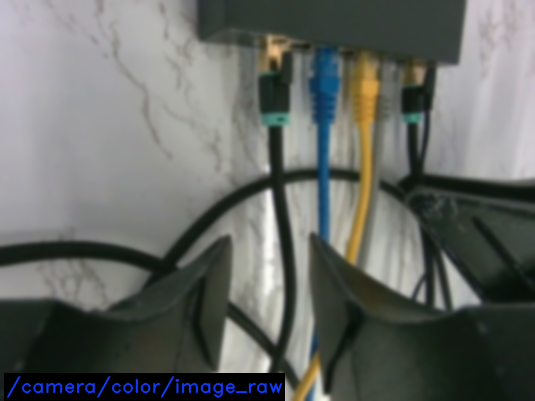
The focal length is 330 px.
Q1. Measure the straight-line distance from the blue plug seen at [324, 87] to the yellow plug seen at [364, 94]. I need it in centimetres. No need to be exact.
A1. Around 3 cm.

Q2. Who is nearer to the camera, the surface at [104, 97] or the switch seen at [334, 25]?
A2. The closer one is the surface at [104, 97].

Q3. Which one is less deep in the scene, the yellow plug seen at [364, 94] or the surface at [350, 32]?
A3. The surface at [350, 32].

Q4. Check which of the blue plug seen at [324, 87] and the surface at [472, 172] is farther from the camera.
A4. The surface at [472, 172] is farther.

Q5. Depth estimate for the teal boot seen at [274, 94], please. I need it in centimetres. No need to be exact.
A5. Looks like 14 cm.

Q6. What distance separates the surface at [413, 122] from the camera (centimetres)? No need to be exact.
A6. 20 cm, roughly.

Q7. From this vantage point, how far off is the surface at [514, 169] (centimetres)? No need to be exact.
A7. 34 cm or so.

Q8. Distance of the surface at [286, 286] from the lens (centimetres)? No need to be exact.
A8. It's 16 cm away.

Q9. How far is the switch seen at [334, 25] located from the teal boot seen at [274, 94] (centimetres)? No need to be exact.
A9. Looks like 4 cm.

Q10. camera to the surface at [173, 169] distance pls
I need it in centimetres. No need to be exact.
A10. It's roughly 14 cm from the lens.

